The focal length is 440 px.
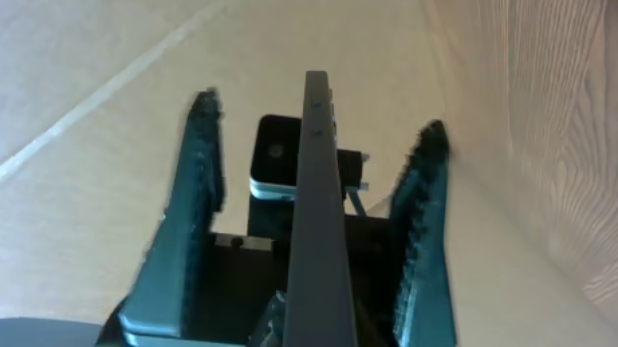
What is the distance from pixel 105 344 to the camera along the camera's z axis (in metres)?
0.23

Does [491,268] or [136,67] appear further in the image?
[491,268]

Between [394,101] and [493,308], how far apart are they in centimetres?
47.2

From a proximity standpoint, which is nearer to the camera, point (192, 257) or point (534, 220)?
point (192, 257)

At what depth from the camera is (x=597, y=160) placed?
42.6 cm

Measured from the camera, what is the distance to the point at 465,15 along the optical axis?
0.47 meters

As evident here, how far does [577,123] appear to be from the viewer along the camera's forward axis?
414 mm

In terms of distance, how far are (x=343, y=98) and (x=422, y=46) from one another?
0.14m

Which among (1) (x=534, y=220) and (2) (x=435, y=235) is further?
(1) (x=534, y=220)

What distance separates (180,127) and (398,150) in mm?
459

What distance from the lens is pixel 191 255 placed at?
0.14 meters

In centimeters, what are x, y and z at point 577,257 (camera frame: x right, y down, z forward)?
(44.3, 13.9, 69.7)

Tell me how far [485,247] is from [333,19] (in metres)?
0.62

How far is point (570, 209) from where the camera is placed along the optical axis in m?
0.58

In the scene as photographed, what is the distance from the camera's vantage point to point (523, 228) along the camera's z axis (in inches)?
34.33

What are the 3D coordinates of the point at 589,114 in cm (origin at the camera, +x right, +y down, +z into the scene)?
(25.9, -5.4, 38.4)

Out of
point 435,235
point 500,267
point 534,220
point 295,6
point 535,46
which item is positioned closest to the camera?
point 435,235

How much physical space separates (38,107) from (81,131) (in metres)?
0.05

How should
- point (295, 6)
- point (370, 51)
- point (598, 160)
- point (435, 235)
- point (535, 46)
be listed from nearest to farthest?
point (435, 235) → point (535, 46) → point (598, 160) → point (295, 6) → point (370, 51)

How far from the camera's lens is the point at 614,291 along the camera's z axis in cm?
64.0

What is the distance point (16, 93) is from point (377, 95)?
46.9 cm

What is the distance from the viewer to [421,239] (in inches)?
5.42

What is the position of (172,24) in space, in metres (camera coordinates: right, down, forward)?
(-0.134, -0.147, 0.431)
